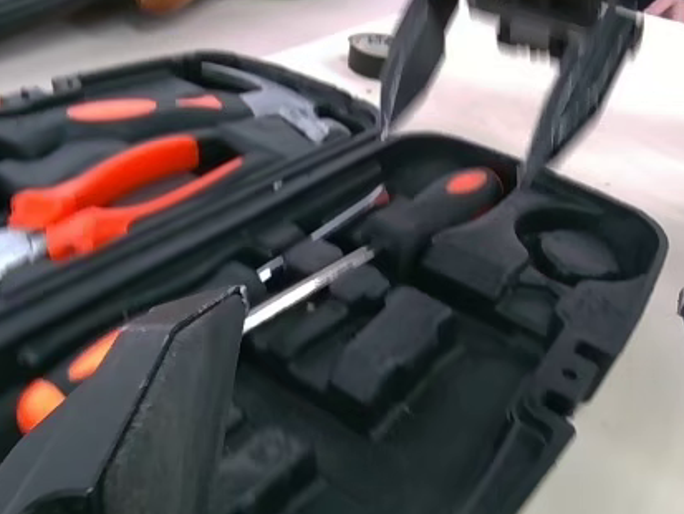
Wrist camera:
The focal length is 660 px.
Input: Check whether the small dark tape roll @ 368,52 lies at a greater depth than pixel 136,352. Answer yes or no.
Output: Yes.
